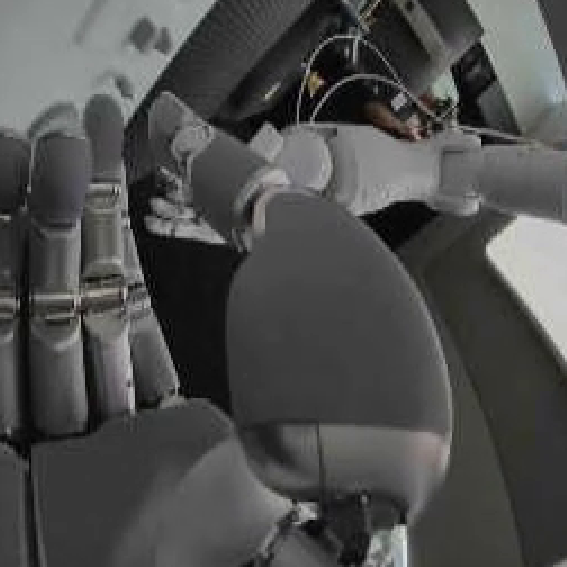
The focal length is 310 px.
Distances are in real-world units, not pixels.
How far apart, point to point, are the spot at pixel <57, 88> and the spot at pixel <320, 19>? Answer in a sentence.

The actual distance between the spot at pixel <57, 88> and the spot at pixel <320, 19> is close to 1.335 m.

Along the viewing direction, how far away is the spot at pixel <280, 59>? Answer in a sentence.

From the lens, the spot at pixel <280, 59> is about 1.323 m away.

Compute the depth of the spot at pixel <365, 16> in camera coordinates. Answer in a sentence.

Looking through the camera, the spot at pixel <365, 16> is about 1.034 m away.

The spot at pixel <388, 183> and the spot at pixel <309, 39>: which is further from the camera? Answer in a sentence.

Measured from the camera, the farther of the spot at pixel <388, 183> and the spot at pixel <309, 39> is the spot at pixel <309, 39>.

